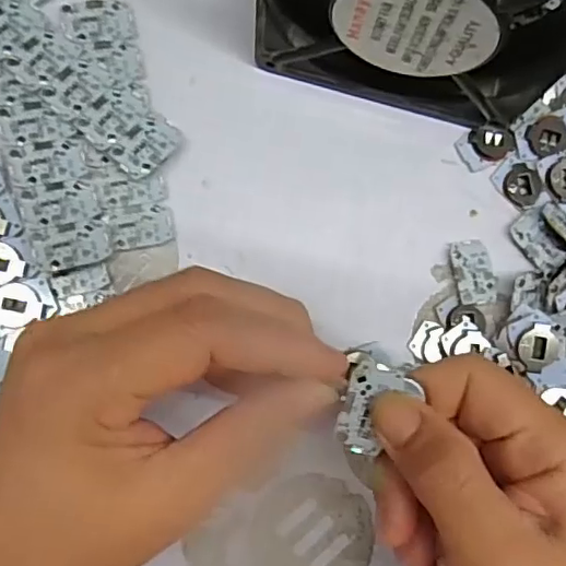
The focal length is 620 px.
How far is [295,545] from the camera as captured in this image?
10.28 inches

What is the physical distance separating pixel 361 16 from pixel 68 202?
0.447 feet

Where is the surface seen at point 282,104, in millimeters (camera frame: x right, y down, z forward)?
(1, -80, 287)

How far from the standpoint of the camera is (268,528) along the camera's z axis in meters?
0.262

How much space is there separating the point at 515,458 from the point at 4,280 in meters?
0.204

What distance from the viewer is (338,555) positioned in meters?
0.261

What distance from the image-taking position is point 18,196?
259 millimetres

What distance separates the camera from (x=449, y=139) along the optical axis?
0.294 metres

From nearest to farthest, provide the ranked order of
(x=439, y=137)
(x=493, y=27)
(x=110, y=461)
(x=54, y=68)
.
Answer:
(x=110, y=461) → (x=493, y=27) → (x=54, y=68) → (x=439, y=137)

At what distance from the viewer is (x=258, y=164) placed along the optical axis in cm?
28.2

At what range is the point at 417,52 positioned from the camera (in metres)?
0.245

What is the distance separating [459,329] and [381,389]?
88mm

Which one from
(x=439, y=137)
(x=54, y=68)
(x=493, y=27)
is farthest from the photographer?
(x=439, y=137)

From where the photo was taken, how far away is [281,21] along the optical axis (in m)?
0.260

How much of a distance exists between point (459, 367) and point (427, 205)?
10.9 cm

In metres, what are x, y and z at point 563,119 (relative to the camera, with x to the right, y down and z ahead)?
(0.131, -0.075, 0.289)

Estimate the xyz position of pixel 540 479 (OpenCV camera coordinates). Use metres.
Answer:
(0.080, 0.061, 0.184)

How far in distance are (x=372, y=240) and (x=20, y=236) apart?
151 millimetres

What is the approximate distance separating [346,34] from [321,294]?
107 mm

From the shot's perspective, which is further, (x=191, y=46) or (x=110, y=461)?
(x=191, y=46)

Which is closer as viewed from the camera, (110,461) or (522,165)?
(110,461)

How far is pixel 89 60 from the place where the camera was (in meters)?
0.273
